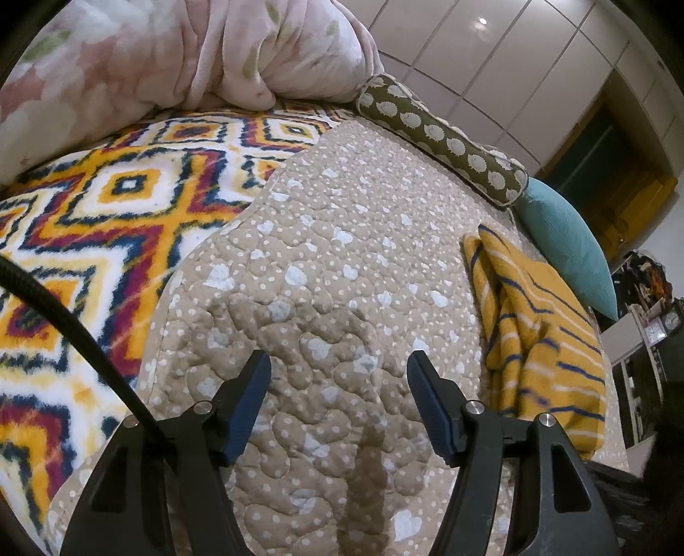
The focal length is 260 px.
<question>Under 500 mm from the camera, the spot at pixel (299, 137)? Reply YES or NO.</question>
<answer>YES</answer>
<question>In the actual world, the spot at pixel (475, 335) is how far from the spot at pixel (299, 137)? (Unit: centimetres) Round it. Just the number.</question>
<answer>30</answer>
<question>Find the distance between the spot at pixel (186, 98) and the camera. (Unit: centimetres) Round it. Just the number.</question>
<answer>22</answer>
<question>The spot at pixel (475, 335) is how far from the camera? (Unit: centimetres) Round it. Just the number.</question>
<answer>20</answer>
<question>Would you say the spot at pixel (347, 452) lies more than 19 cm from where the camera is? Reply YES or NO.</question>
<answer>NO</answer>
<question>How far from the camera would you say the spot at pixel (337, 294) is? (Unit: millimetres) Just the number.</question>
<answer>162</answer>
